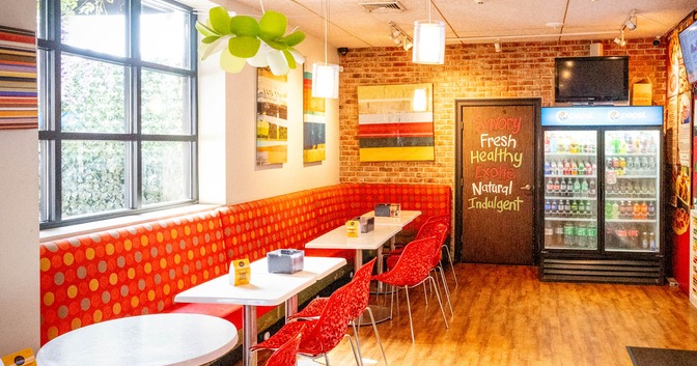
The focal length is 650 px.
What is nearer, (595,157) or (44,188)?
(44,188)

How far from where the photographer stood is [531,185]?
8.29 metres

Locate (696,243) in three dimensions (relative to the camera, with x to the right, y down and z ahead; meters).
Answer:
(3.28, 0.57, 6.09)

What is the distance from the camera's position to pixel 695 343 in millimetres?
5093

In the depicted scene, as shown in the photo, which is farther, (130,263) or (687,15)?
(687,15)

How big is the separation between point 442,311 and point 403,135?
3474 millimetres

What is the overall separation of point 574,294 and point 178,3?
4.80 metres

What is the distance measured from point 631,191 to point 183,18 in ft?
17.2

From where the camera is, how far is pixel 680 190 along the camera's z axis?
6.85 m

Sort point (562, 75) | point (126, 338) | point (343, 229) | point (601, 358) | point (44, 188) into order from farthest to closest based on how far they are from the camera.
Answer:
point (562, 75) > point (343, 229) > point (601, 358) > point (44, 188) > point (126, 338)

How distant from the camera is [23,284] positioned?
323 centimetres

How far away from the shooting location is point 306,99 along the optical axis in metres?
7.45

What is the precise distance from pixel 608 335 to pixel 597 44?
12.7 feet

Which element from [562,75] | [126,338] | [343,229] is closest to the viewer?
[126,338]

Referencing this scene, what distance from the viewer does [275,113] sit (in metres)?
6.58

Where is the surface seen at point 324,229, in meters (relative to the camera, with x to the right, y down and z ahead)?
(-0.28, 0.53, 7.45)

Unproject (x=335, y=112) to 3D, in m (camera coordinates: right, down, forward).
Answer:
(-0.17, -0.94, 8.68)

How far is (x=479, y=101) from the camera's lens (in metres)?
8.35

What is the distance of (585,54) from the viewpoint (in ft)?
26.3

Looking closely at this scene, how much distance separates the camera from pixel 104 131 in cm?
454

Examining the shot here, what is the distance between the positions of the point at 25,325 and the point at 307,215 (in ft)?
12.7

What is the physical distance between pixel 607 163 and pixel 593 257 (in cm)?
109

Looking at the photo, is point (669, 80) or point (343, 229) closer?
point (343, 229)
